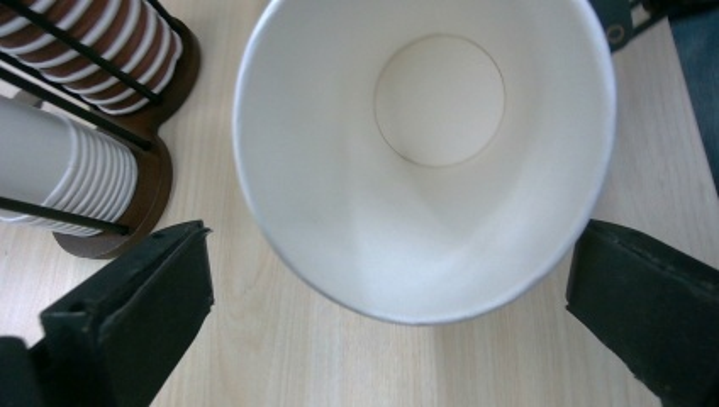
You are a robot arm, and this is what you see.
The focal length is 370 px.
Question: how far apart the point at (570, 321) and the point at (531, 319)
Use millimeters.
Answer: approx 18 mm

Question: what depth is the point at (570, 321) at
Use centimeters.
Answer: Its depth is about 17.9 cm.

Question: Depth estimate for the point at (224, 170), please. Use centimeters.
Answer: It's about 26.2 cm away.

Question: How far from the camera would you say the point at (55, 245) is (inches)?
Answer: I'd estimate 11.4 in.

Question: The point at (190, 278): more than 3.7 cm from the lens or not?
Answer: yes

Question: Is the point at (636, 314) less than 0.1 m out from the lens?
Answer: yes

